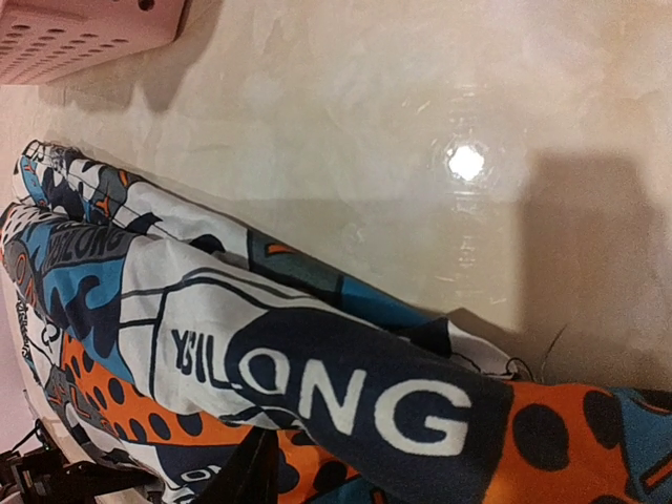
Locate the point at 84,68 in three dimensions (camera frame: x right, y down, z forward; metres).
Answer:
(-0.181, -0.130, 0.189)

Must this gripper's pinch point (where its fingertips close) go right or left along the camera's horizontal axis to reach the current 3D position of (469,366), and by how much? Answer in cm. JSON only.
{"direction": "right", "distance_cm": 3.2}

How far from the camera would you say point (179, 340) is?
0.306 ft

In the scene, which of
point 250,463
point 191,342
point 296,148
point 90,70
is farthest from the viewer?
point 90,70

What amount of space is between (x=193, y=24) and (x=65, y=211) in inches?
6.12

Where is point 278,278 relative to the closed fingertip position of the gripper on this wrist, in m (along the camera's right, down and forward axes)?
(-0.019, -0.044, 0.015)

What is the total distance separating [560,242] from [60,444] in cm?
68.9

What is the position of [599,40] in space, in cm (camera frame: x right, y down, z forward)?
(6.6, -5.3, 6.2)

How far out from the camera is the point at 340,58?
9.8 cm

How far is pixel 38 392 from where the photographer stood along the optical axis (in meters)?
0.403

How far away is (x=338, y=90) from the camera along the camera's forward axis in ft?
0.327

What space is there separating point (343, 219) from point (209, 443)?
0.091 metres

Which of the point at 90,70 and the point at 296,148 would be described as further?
the point at 90,70

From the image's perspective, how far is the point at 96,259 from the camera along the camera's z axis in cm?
12.5

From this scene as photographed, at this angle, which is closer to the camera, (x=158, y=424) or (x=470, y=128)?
(x=470, y=128)

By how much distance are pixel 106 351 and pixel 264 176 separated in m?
0.089

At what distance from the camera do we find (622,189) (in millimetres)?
66

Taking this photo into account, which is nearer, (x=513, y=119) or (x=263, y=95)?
(x=513, y=119)

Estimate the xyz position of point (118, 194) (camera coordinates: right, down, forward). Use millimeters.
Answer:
(-108, -28, 153)

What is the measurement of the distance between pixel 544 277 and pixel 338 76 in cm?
8.1

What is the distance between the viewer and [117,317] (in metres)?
0.112

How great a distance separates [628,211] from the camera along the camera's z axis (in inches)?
2.60

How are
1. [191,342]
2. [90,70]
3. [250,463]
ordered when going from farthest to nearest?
[90,70], [191,342], [250,463]

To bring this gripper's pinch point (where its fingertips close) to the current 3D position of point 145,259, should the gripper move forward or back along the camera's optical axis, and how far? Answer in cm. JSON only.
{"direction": "forward", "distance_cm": 1.9}

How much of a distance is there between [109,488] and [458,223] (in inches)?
10.97

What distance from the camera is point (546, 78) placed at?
7.1cm

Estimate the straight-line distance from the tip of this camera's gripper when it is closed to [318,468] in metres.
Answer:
0.016
